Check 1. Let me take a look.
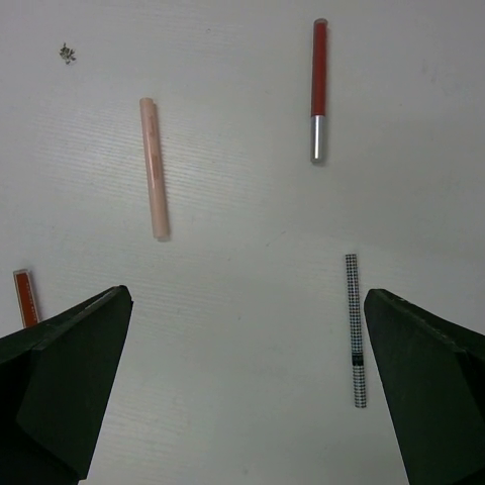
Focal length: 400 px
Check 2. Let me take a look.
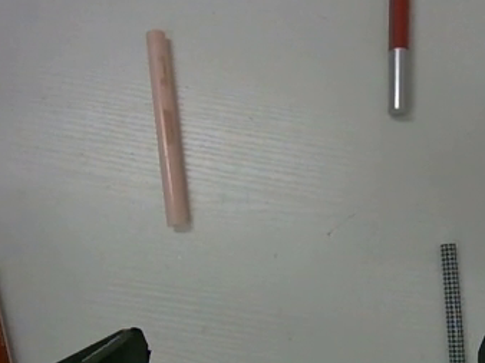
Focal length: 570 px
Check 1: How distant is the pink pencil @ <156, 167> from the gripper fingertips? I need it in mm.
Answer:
240mm
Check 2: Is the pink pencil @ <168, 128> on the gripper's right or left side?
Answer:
left
